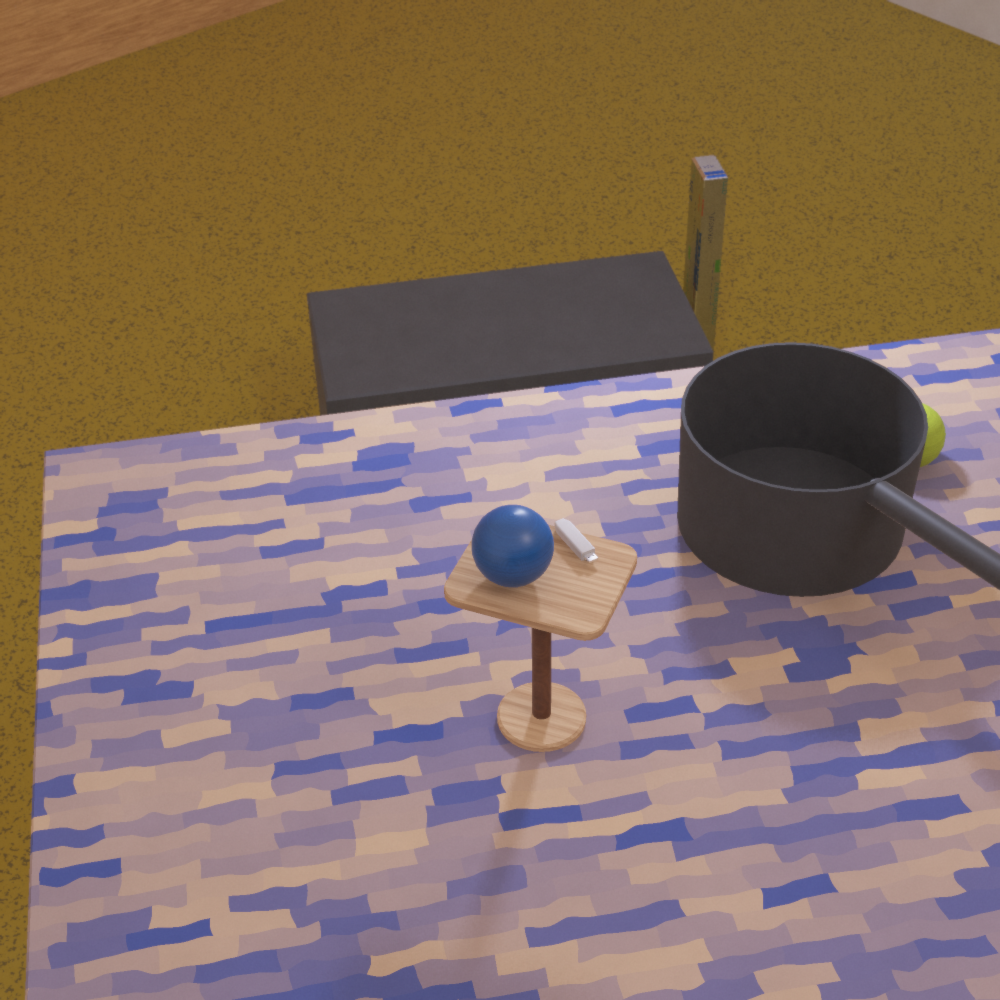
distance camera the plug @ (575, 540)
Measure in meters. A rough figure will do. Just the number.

1.2

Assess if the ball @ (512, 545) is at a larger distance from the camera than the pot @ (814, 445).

no

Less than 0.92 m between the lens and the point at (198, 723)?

no

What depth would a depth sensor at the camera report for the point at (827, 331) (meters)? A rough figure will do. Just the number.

3.3

